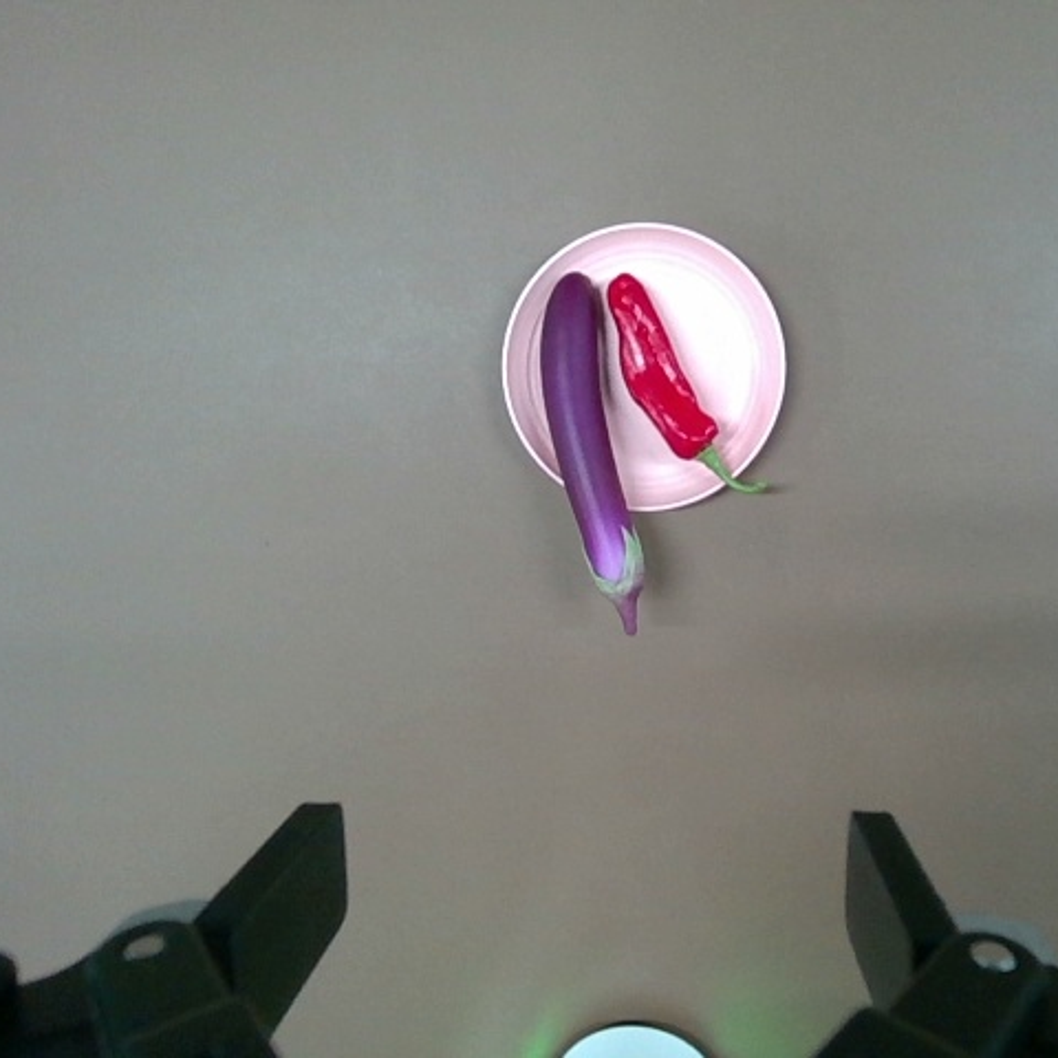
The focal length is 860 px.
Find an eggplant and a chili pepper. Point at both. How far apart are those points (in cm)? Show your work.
Eggplant: pixel (571, 391), depth: about 57.1 cm
Chili pepper: pixel (655, 380), depth: about 58.5 cm
Gap across the image: about 5.7 cm
Depth gap = 58.5 - 57.1 = 1.4 cm
Straight-line distance = sqrt(gap across the image^2 + depth gap^2) = sqrt(5.7^2 + 1.4^2) = 5.9 cm
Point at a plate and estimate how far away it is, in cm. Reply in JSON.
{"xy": [715, 307], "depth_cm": 60.2}
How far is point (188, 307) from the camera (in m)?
0.63
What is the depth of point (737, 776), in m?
0.67
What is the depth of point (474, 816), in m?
0.68
